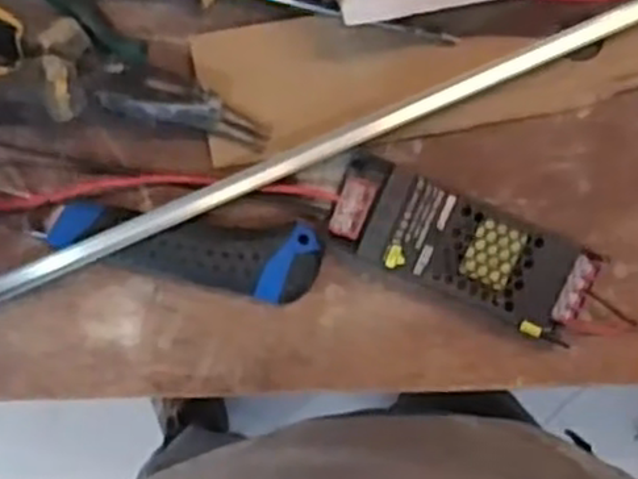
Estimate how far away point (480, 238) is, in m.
0.46
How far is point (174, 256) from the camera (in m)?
0.46
